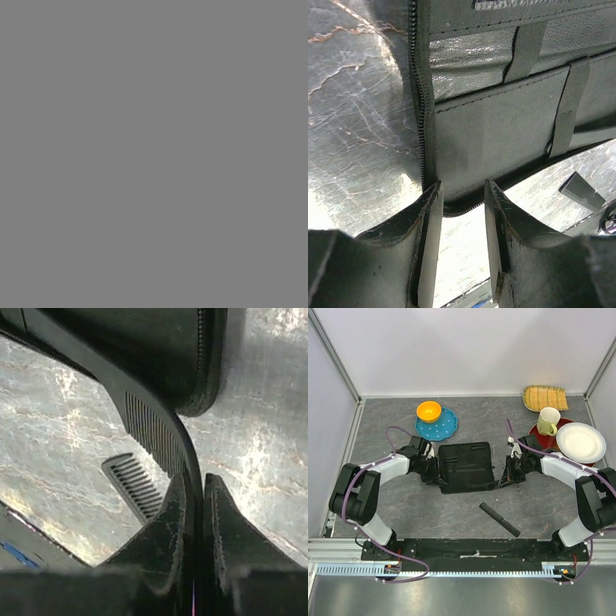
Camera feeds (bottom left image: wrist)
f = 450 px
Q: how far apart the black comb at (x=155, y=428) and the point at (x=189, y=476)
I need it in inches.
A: 1.2 in
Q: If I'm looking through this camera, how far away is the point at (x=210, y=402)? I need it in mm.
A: 173 mm
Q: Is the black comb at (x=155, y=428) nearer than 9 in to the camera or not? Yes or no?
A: yes
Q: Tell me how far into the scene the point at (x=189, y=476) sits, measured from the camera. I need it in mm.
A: 143 mm
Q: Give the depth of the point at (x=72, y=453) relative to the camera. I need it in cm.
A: 27.5 cm
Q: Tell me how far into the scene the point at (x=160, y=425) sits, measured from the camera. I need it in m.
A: 0.161 m
